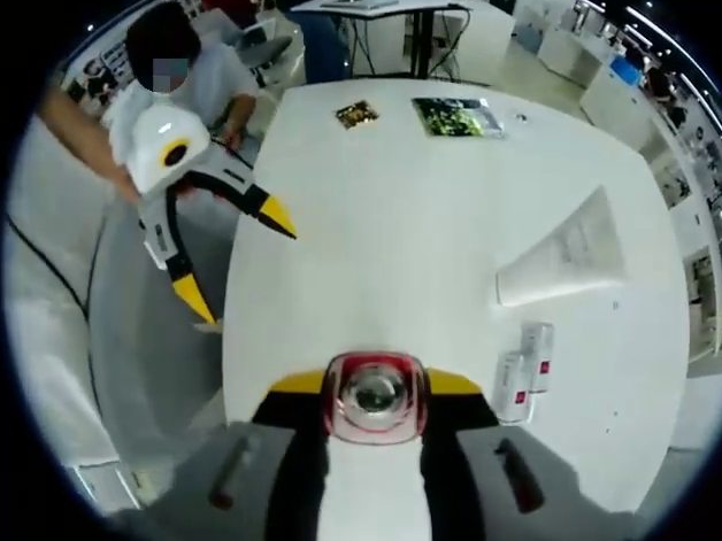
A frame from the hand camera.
Question: Depth-wise, the spot at x=276, y=155 or the spot at x=342, y=394: which comes first? Use a full sentence.
Answer: Of the spot at x=276, y=155 and the spot at x=342, y=394, the camera is closer to the spot at x=342, y=394.

Question: Camera-to-spot at x=285, y=369 range? Use a full sentence.
Answer: The spot at x=285, y=369 appears at a camera distance of 25.4 cm.

Question: For this image, determine the depth of the spot at x=279, y=92. Use a full sentence.
Answer: The spot at x=279, y=92 has a depth from the camera of 150.4 cm.

Question: What's farther from the viewpoint: the spot at x=508, y=394 or the spot at x=366, y=137? Use a full sentence.
Answer: Comparing the spot at x=366, y=137 and the spot at x=508, y=394, the more distant object is the spot at x=366, y=137.

Question: Give me the range from the camera to the spot at x=509, y=139. Use a full sentence.
Answer: Relative to the camera, the spot at x=509, y=139 sits at a depth of 32.1 cm.

Question: What's the straight distance from the spot at x=279, y=92 over to the spot at x=276, y=155? Use a full sentence.
Answer: The direct distance between the spot at x=279, y=92 and the spot at x=276, y=155 works out to 181.3 cm.

